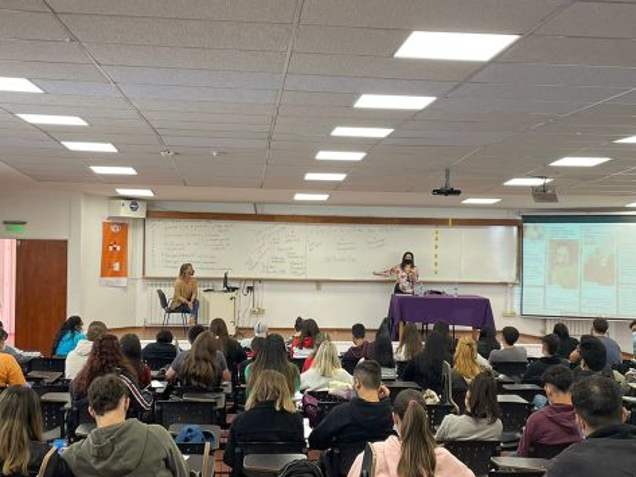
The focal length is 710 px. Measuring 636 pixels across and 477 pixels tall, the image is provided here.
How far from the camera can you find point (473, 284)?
15.0 m

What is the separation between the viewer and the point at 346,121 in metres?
5.95

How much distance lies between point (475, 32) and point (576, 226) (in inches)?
450

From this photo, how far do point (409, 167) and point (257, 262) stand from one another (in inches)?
250

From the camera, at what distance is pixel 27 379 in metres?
6.14

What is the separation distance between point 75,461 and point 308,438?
1373 millimetres

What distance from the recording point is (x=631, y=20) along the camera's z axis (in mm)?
3390

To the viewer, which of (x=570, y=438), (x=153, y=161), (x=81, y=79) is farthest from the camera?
(x=153, y=161)

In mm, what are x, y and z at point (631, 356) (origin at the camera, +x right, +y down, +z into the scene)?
(4900, 1857, 11156)

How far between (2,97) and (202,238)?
9.08m

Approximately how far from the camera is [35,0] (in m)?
3.23

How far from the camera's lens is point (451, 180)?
10058mm

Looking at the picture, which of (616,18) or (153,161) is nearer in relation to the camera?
(616,18)

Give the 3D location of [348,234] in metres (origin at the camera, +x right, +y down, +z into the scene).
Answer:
(0.63, -0.08, 14.70)

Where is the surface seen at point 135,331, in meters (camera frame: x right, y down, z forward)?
(-3.60, 1.83, 13.91)

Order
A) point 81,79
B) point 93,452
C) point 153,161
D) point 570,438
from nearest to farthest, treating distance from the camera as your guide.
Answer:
point 93,452 < point 570,438 < point 81,79 < point 153,161

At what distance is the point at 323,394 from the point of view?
18.0ft

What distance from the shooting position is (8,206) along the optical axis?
39.8 feet

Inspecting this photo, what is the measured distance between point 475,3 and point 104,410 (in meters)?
2.48

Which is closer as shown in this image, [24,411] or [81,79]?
[24,411]

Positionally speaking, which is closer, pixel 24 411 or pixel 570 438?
pixel 24 411

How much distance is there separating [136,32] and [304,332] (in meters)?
5.00

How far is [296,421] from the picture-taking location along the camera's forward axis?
4204 mm
